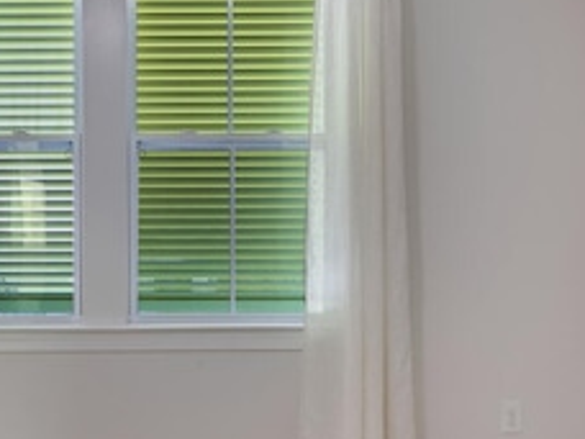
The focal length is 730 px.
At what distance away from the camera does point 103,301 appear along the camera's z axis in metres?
2.81

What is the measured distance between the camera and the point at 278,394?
294cm

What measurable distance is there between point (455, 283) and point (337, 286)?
51cm

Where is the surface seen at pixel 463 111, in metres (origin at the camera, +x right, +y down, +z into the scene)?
(0.63, -0.42, 3.10)

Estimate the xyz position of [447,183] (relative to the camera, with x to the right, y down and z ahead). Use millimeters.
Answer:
(572, -141, 3085)

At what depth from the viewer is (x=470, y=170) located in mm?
3103

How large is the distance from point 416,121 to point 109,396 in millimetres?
1621

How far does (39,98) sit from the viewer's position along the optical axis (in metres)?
2.82

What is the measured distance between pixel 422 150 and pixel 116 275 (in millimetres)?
1299

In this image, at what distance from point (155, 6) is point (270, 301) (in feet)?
4.25

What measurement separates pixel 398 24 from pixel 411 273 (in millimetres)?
958

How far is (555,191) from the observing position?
3180mm

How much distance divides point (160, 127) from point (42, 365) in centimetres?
107

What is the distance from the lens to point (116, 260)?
2.82m

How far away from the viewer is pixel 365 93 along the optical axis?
2.87 meters

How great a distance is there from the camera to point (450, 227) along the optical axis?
3.09 m

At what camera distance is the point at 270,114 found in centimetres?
306

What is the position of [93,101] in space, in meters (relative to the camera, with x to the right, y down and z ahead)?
(-0.79, -0.47, 2.80)
